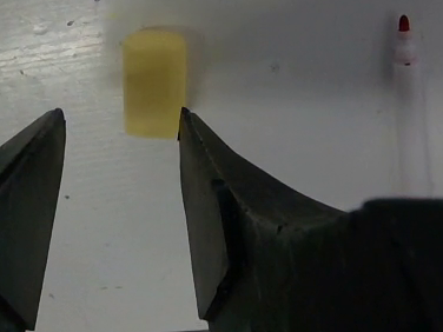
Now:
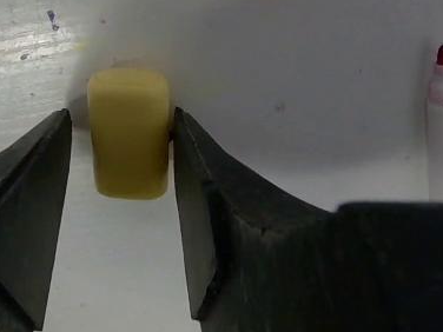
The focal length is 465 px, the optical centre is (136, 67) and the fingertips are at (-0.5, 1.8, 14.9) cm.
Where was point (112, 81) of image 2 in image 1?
[139, 45]
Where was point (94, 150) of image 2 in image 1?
[124, 99]
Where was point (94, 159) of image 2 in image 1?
[124, 106]
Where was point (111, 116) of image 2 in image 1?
[138, 73]
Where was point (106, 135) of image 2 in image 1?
[134, 88]
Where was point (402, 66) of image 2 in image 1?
[371, 32]
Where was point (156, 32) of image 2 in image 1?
[176, 3]
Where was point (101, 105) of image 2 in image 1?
[130, 64]
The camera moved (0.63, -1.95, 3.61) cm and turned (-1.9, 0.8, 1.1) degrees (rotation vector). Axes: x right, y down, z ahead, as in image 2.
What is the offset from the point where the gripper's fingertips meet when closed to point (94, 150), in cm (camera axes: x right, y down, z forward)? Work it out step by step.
Same point in image 1: (124, 99)
Lens distortion: small
With the camera's turn undone = (124, 99) rotated by (1.9, -0.8, -1.1) degrees = (118, 84)
Shift in y = 84 − 150 = -66 px
Pixels from centre = 84 − 67 = 17 px
Depth = (focal length × move down − pixels from centre × move ahead) / shift = (465 × (-1.95) − 17 × 3.61) / (-66) = (-906.75 − 61.37) / (-66) = -968.12 / (-66) = 14.7 cm
Right of the camera = (x − centre x) × depth / focal length = (94 − 136) × 14.7 / 465 = -1.3 cm
Down from the camera = (y − centre y) × depth / focal length = (150 − 67) × 14.7 / 465 = 2.6 cm
Offset = (right, down, depth) − fingertips = (-1.3, 2.6, 14.7) − (-0.5, 1.8, 14.9) = (-0.8, 0.8, -0.2) cm
Is that point where the fingertips would close? yes
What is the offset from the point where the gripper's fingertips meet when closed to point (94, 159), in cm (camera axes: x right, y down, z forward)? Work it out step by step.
Same point in image 1: (124, 106)
Lens distortion: small
With the camera's turn undone = (124, 106) rotated by (1.9, -0.8, -1.1) degrees = (118, 91)
Shift in y = 91 − 159 = -68 px
Pixels from centre = 91 − 67 = 24 px
Depth = (focal length × move down − pixels from centre × move ahead) / shift = (465 × (-1.95) − 24 × 3.61) / (-68) = (-906.75 − 86.64) / (-68) = -993.39 / (-68) = 14.6 cm
Right of the camera = (x − centre x) × depth / focal length = (94 − 136) × 14.6 / 465 = -1.3 cm
Down from the camera = (y − centre y) × depth / focal length = (159 − 67) × 14.6 / 465 = 2.9 cm
Offset = (right, down, depth) − fingertips = (-1.3, 2.9, 14.6) − (-0.5, 1.8, 14.9) = (-0.8, 1.1, -0.3) cm
Is that point where the fingertips would close? yes
